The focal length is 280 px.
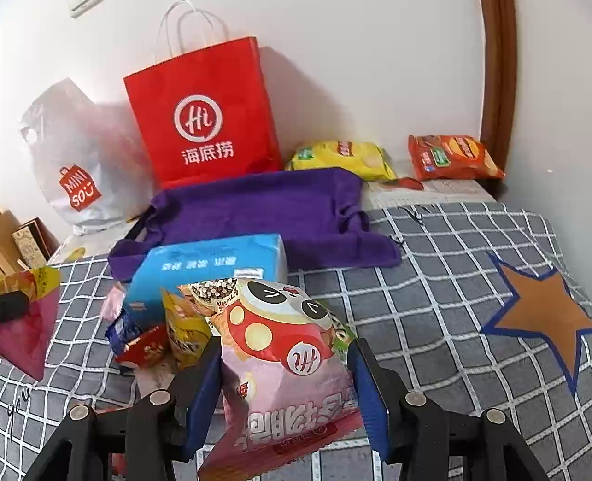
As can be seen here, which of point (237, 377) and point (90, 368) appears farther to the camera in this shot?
point (90, 368)

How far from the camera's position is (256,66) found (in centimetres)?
36.6

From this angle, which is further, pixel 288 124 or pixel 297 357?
pixel 288 124

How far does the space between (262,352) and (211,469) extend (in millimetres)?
47

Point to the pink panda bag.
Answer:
(283, 372)

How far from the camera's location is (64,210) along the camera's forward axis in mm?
452

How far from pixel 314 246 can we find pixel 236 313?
0.207 m

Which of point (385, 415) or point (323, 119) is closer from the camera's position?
point (385, 415)

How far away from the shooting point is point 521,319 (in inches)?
8.33

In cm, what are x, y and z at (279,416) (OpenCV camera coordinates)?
(-0.5, 5.5, 7.7)

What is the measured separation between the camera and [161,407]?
64 mm

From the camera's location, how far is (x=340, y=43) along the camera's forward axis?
427 mm

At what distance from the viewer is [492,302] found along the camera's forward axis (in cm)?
23.7

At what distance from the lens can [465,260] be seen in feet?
0.963

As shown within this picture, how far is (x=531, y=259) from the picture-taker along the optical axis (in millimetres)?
281

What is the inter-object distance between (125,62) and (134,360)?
55.3cm

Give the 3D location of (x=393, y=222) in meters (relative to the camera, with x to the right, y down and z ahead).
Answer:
(0.128, -0.025, 0.359)

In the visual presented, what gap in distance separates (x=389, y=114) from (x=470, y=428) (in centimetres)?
56.8
